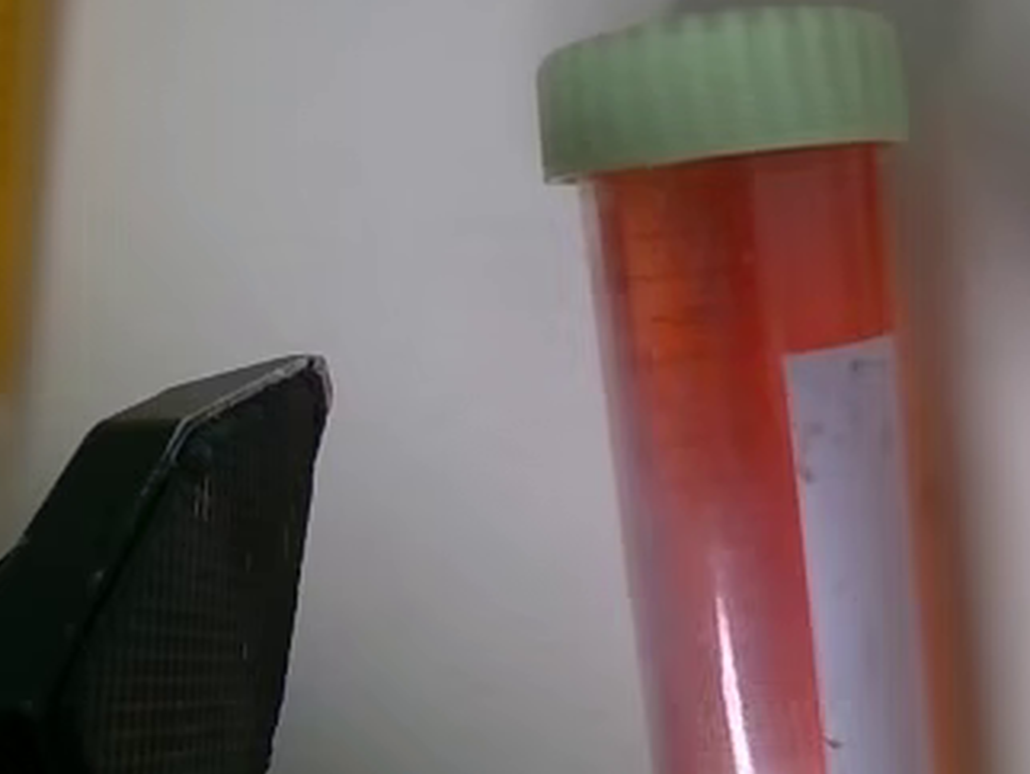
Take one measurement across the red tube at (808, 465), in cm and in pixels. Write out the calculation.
Actual size ≈ 2.8 cm
Edge pixels: (618, 481), (911, 457)
Size in pixels = √((911 − 618)² + (481 − 457)²) = 294 px
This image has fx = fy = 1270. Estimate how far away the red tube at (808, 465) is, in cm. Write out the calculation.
Depth = focal length × actual size ÷ size in pixels = 1270 × 2.8 ÷ 294 = 12.1 cm
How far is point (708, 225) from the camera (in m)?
0.111
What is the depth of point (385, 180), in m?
0.149
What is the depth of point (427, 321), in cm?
14.8
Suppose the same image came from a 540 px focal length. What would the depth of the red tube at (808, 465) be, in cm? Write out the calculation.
Depth = focal length × actual size ÷ size in pixels = 540 × 2.8 ÷ 294 = 5.1 cm
